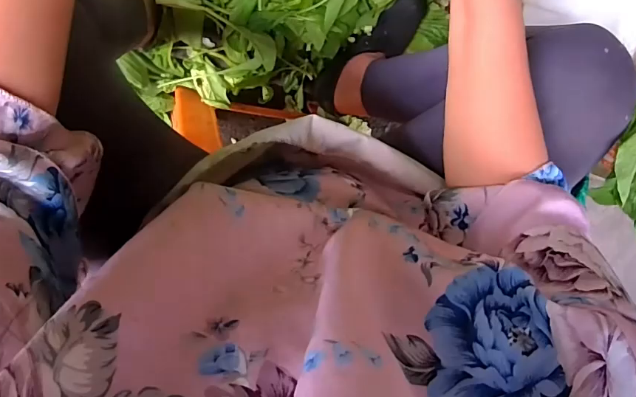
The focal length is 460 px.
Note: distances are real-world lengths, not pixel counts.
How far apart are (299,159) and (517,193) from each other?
205mm

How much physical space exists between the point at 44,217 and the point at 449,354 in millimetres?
203

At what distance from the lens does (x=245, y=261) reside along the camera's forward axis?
24.3cm

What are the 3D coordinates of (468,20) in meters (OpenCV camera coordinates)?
(0.111, -0.127, 0.302)

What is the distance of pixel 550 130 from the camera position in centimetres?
37.5

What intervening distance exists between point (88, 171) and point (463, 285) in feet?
0.721

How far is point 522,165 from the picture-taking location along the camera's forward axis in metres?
0.311

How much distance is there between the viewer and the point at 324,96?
0.688 meters

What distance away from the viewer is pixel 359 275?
21.8 centimetres

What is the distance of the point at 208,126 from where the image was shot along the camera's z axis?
614mm

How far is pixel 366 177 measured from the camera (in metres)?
0.422

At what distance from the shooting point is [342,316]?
17.8cm

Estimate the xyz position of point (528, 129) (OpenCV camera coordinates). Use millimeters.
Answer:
(157, -48, 313)

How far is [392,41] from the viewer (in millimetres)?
627

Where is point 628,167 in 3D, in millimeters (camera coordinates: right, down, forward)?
(286, -18, 349)

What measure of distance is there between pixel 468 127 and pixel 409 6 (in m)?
0.370
